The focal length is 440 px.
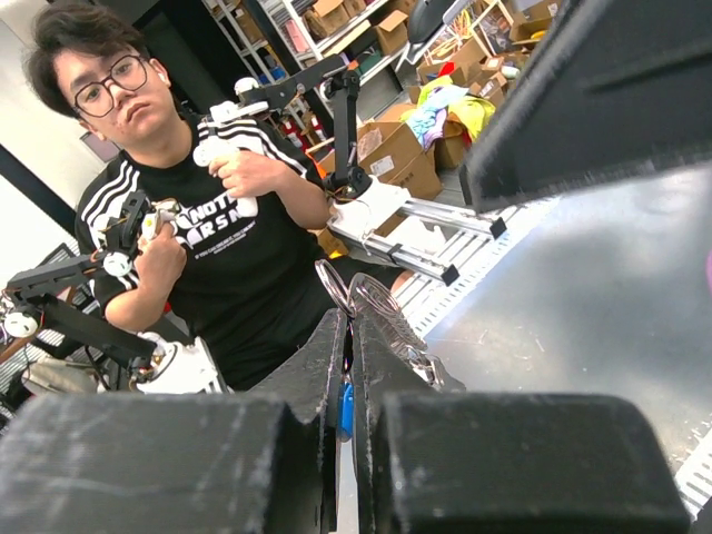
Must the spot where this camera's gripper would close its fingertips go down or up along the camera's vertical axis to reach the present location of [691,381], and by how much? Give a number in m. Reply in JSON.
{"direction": "down", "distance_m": 0.092}

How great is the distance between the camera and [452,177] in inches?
97.98

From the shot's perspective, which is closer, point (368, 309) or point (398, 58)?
point (368, 309)

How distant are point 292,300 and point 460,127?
75.03 inches

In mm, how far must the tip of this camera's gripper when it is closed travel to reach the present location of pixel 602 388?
413

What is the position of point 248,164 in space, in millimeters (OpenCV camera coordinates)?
(-184, -173, 736)

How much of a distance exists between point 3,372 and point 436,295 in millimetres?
1845

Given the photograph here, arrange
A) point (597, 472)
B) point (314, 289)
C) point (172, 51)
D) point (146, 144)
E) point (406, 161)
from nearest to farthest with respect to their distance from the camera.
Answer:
1. point (597, 472)
2. point (146, 144)
3. point (314, 289)
4. point (406, 161)
5. point (172, 51)

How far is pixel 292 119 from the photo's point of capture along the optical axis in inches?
160.07

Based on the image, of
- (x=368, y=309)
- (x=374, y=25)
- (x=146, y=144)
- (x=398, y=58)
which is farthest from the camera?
(x=398, y=58)

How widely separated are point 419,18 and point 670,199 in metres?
0.41

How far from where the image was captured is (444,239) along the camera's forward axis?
78.9 centimetres

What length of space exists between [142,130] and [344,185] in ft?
1.25

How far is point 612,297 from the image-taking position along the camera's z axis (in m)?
0.52

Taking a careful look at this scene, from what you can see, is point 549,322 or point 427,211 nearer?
point 549,322

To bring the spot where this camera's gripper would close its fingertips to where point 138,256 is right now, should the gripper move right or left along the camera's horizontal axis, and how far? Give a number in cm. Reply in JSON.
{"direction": "left", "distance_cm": 32.7}

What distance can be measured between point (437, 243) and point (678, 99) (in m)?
0.70

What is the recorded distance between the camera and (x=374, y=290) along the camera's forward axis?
0.17 metres

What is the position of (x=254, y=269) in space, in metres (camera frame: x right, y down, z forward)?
(-0.202, 0.006, 0.852)

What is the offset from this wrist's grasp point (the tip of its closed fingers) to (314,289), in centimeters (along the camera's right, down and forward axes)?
(-8.9, 3.1, 77.7)

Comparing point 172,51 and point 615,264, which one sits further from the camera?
point 172,51

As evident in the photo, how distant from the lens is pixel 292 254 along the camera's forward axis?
0.91m

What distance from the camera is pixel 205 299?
84.8 centimetres

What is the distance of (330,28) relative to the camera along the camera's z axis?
3.00 m

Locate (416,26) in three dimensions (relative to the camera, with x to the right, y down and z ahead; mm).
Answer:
(64, -261, 469)

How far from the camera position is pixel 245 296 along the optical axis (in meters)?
0.86

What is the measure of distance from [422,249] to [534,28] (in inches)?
112.64
